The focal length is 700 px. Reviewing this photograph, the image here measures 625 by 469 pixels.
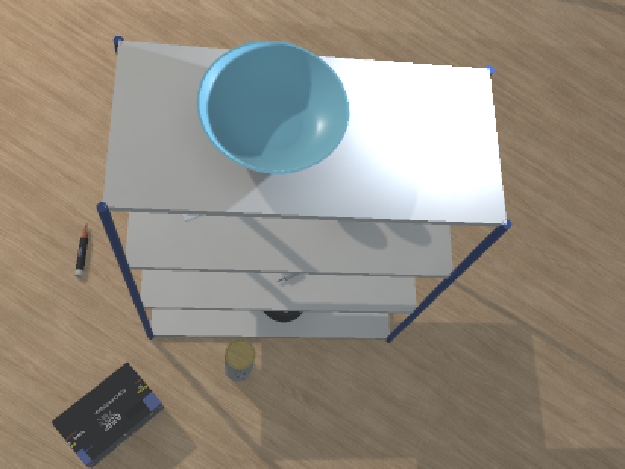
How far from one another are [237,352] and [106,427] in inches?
10.08

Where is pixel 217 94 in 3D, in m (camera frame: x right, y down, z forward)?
(-0.109, -0.161, 0.822)

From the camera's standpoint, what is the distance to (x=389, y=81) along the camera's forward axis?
2.905 ft

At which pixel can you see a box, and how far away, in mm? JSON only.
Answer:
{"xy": [108, 415], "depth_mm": 1226}

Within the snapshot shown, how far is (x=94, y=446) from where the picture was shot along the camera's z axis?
120.4 centimetres

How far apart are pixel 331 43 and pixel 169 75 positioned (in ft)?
2.86

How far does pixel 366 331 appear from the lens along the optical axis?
55.00 inches

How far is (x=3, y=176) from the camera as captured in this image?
1430 mm

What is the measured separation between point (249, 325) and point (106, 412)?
30.4 cm

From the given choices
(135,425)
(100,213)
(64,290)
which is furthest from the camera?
(64,290)

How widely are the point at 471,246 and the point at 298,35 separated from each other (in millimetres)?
631

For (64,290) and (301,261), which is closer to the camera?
(301,261)

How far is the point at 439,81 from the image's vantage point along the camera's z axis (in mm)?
895

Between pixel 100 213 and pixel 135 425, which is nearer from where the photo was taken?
pixel 100 213

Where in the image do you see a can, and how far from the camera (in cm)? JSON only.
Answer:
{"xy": [238, 360], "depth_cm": 122.2}

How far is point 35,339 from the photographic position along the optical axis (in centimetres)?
132.3

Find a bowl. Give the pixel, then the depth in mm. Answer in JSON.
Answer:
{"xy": [272, 107], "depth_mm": 845}

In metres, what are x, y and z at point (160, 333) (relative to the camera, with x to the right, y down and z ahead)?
(-0.289, 0.188, 1.345)

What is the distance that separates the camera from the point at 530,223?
1546mm

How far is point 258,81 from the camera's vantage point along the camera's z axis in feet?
2.79
